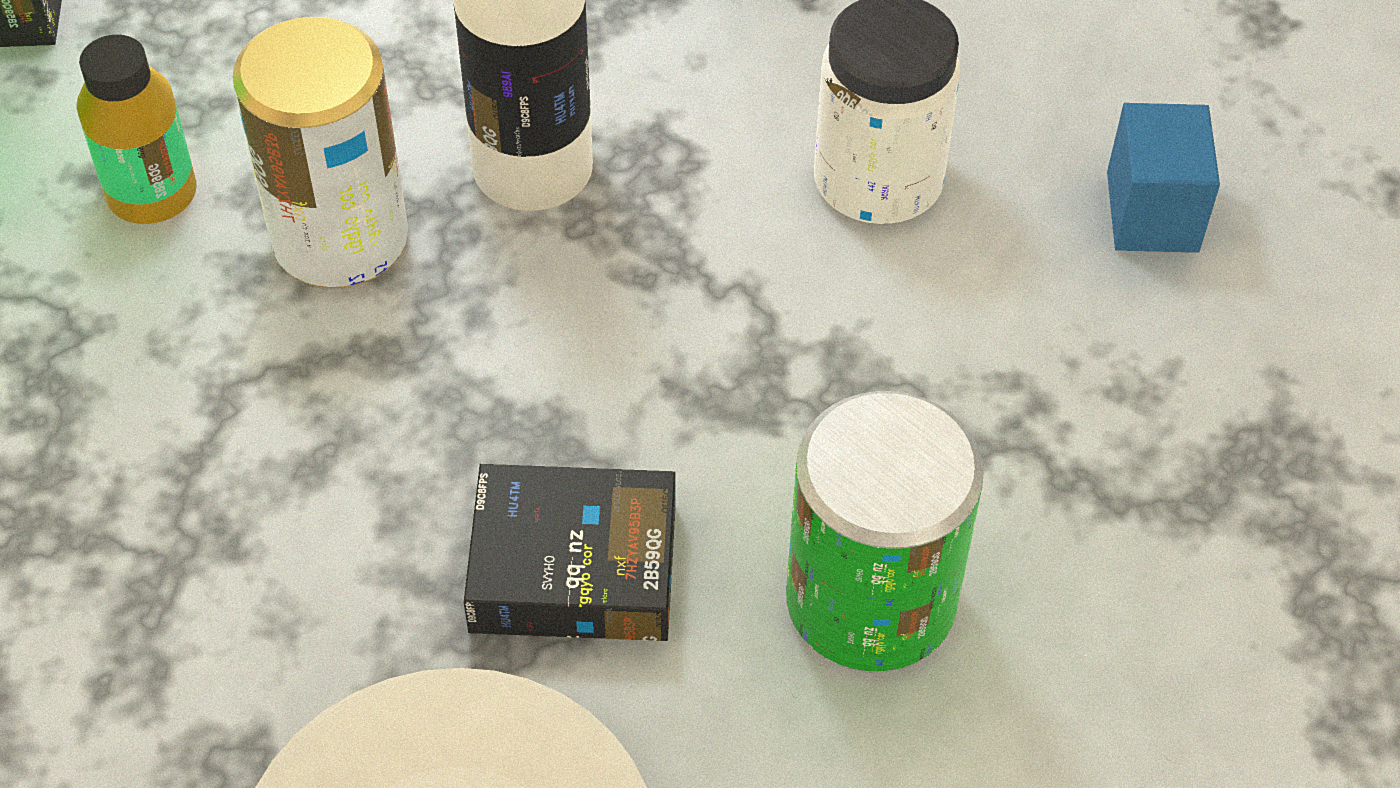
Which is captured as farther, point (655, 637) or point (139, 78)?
point (139, 78)

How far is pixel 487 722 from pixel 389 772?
0.146 feet

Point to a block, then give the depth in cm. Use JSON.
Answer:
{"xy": [1162, 177], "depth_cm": 104.2}

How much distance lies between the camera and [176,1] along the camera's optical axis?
117.5cm

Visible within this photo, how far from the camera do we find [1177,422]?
102.6 centimetres

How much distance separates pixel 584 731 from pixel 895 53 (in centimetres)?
34.1

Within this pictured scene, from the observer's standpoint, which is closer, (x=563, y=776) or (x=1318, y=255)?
(x=563, y=776)

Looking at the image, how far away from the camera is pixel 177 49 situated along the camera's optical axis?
1155mm

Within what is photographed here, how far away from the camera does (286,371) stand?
1038 millimetres

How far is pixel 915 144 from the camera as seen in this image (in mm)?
1040

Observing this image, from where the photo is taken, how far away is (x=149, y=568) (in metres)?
0.98

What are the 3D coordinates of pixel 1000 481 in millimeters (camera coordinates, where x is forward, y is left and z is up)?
(1006, -135, -39)

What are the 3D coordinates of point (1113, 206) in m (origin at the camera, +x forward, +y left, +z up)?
(1.090, -0.202, 0.092)

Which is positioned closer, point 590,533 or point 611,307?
point 590,533

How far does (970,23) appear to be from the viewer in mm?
1171

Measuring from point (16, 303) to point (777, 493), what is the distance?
0.37 meters

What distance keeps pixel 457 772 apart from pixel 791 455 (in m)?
0.21

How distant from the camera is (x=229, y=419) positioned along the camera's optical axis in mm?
1022
